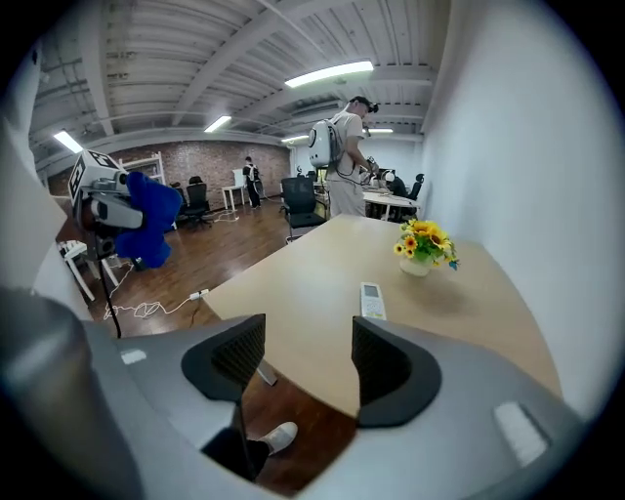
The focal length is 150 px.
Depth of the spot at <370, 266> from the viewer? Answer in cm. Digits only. 46.2
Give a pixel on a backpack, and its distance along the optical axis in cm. <321, 145>, 109.7 centimeters
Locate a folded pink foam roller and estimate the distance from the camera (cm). No folded pink foam roller in this image.
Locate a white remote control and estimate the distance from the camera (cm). <369, 301>, 31.0 centimeters
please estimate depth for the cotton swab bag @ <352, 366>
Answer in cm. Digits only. No cotton swab bag in this image.
